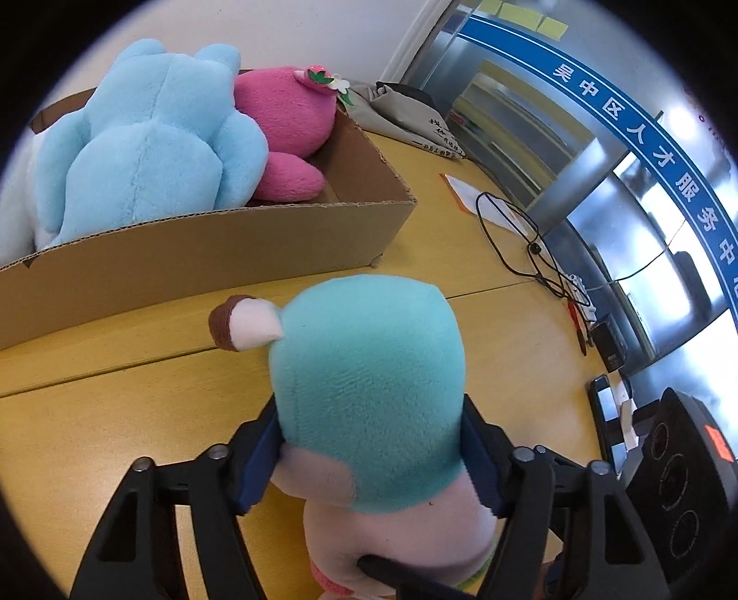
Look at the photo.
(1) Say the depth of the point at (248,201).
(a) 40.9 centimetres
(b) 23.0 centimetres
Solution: b
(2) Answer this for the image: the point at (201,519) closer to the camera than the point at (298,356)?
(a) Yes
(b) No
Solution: a
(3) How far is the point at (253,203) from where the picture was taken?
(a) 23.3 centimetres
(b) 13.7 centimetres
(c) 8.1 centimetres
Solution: a
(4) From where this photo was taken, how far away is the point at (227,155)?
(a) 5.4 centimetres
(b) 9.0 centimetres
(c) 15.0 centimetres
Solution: c
